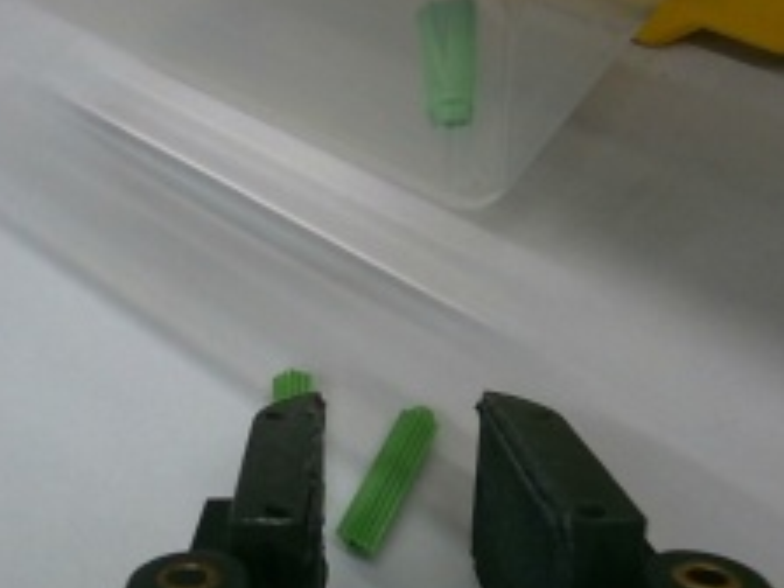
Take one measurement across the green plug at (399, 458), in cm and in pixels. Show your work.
True span ≈ 2.6 cm
Edges: (354, 550), (426, 406)
Span in pixels = √((426 - 354)² + (550 - 406)²) = 161 px
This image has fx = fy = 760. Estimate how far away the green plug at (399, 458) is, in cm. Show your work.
Distance from the camera = focal length · true span / span in pixels = 760 · 2.6 / 161 = 12.3 cm
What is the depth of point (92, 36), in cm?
18.6
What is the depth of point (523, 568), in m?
0.081
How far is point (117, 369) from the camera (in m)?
0.140
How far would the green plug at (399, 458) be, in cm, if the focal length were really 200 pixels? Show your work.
Distance from the camera = focal length · true span / span in pixels = 200 · 2.6 / 161 = 3.2 cm
